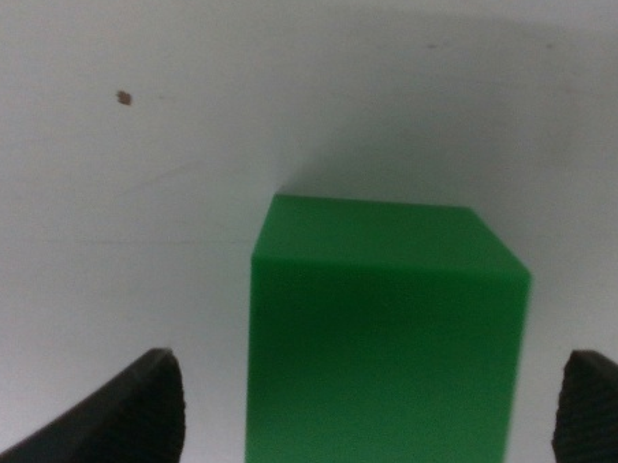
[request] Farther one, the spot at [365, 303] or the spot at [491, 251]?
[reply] spot at [491, 251]
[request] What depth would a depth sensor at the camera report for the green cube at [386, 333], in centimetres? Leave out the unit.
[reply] 11.8
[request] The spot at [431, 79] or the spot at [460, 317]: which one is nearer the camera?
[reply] spot at [460, 317]
